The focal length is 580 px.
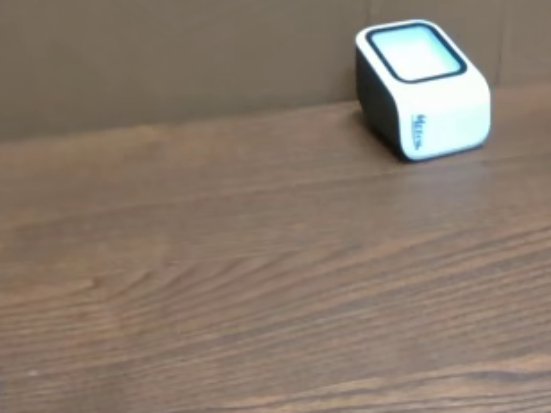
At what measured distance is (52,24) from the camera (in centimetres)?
57.7

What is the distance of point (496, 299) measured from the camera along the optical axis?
1.151 feet

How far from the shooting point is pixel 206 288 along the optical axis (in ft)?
1.26

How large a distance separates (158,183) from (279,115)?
0.548 ft

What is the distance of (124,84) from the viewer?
2.012 feet

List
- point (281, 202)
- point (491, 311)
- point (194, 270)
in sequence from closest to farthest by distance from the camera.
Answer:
1. point (491, 311)
2. point (194, 270)
3. point (281, 202)

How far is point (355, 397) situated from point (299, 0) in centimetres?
41.2

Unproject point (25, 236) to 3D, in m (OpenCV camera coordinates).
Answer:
(-0.191, 0.023, 0.454)

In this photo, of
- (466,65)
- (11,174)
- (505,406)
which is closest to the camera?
(505,406)

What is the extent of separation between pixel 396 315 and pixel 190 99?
0.37m

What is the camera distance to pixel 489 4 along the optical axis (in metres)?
0.59

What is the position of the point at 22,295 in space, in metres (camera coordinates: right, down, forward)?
(-0.168, 0.059, 0.395)

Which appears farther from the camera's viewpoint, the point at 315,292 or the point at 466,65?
the point at 466,65

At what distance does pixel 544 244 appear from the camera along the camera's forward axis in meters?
0.39

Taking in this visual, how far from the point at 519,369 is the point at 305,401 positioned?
11.5 centimetres

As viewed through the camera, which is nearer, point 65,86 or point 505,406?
point 505,406

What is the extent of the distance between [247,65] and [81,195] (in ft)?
0.73

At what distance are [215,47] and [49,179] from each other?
0.690 feet

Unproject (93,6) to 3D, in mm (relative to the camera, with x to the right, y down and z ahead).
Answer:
(-178, -197, 570)

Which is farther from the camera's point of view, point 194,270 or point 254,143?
point 254,143

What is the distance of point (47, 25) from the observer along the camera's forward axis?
0.58 m

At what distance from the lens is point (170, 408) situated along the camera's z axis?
306 mm

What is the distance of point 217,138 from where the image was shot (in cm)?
57.7
